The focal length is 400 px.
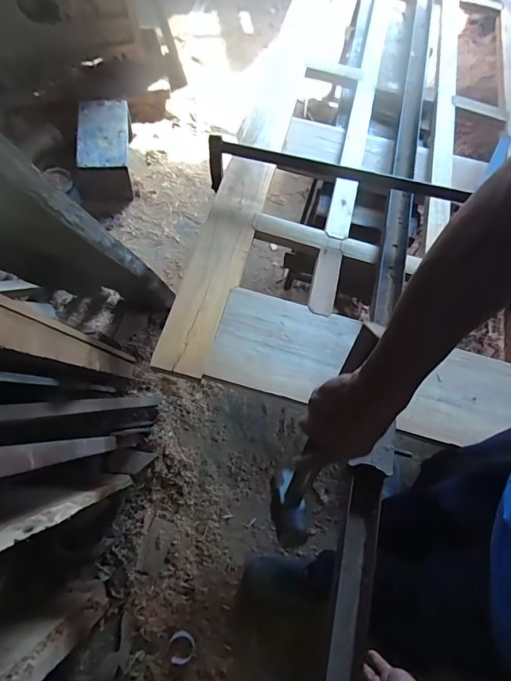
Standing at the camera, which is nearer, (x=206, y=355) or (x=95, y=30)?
(x=206, y=355)

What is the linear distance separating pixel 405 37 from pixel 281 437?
1456 mm

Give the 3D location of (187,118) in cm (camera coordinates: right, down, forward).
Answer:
(-32.4, -105.7, 190.2)

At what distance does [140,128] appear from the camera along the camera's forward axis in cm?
185.6

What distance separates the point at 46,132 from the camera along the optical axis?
1639mm

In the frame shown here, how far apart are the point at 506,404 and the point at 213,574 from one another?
869mm

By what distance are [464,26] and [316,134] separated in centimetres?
169.3

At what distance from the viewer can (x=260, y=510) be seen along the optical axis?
115.7 centimetres

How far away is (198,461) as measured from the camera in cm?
118.3

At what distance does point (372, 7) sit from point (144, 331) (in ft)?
5.108

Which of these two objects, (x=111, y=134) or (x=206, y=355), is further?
(x=111, y=134)

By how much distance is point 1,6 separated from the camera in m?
1.470

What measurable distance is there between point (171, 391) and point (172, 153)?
1167 mm

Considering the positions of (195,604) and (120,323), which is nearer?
(195,604)

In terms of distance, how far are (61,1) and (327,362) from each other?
1733 mm

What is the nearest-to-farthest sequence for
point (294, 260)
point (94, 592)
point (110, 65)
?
1. point (94, 592)
2. point (294, 260)
3. point (110, 65)

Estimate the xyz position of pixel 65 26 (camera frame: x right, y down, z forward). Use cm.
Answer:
(-74.6, -123.7, 157.5)

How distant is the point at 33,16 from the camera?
1530 mm

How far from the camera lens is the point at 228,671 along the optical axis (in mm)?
1065

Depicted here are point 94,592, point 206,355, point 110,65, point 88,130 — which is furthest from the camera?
point 110,65

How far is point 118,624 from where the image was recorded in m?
1.043

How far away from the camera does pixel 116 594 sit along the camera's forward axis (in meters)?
1.052

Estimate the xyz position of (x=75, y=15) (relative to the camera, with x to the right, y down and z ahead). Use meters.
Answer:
(-0.698, -1.257, 1.549)
